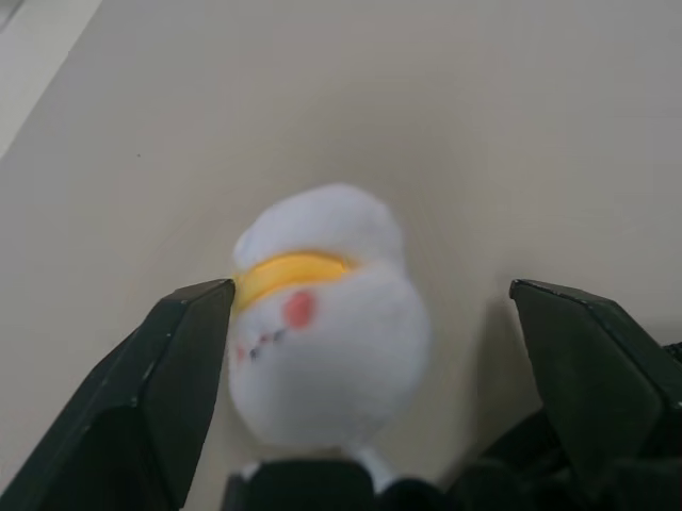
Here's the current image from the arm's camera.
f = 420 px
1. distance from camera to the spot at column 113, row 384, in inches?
2.4 inches
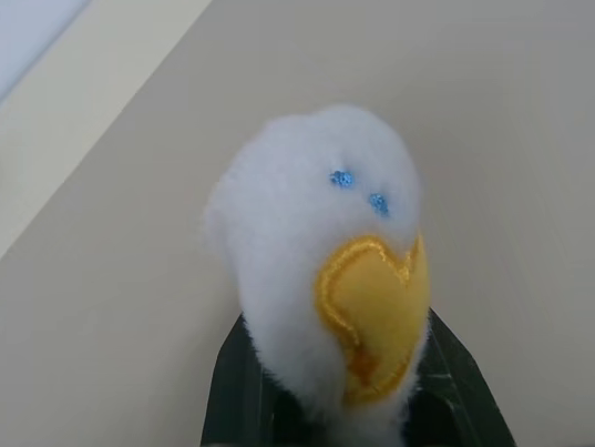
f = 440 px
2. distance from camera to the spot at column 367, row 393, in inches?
2.4 inches
